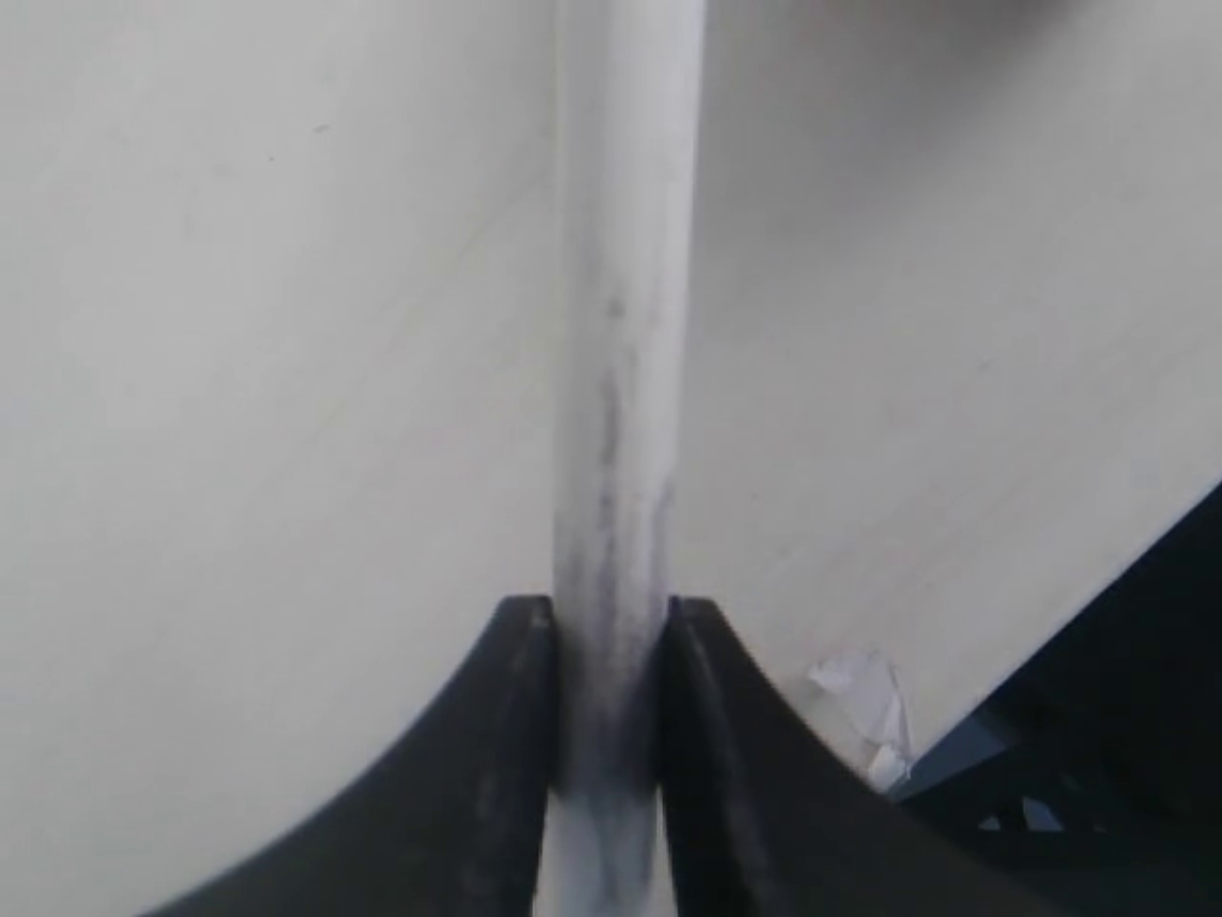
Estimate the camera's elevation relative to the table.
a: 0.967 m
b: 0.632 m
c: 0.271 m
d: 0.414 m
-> c
